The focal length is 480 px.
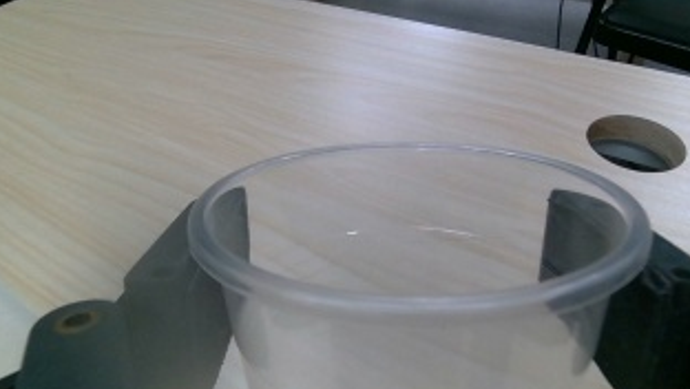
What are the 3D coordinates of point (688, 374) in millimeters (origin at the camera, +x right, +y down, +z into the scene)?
(53, 28, 72)

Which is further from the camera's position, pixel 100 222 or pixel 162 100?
pixel 162 100

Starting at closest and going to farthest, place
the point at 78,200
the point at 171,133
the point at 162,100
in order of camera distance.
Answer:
the point at 78,200
the point at 171,133
the point at 162,100

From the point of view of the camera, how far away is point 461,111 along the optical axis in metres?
0.29

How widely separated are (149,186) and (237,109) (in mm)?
78

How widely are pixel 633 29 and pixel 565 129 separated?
69.5 centimetres

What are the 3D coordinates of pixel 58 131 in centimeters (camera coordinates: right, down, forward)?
(-18.2, -4.0, 30.7)

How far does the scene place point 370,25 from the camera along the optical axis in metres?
0.38

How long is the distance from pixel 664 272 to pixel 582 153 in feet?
0.67

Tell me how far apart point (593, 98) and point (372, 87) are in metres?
0.14

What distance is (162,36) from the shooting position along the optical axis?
39.2cm

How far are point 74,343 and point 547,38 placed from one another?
1672mm

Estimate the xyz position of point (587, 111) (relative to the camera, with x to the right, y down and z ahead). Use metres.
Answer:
(0.144, -0.049, 0.282)

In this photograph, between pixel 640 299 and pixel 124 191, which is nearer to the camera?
pixel 640 299

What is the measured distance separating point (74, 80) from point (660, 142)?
0.39 metres

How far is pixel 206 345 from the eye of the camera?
0.08 m

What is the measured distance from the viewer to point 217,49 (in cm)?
36.9

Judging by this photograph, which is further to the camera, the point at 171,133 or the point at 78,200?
the point at 171,133

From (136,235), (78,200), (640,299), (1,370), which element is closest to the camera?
(640,299)

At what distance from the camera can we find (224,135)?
11.44 inches

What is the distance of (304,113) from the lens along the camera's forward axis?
0.987 ft

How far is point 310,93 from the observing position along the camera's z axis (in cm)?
31.7

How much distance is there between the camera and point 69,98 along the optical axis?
33.4cm
